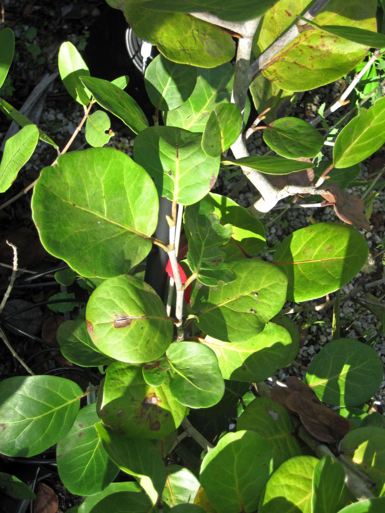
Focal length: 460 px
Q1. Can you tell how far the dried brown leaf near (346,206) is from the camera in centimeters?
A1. Approx. 58.9 centimeters.

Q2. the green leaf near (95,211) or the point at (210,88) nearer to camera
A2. The green leaf near (95,211).

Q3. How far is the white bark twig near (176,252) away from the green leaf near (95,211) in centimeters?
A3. Approx. 11.0 centimeters.

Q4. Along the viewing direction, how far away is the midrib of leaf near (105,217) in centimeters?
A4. Approx. 45.1 centimeters.

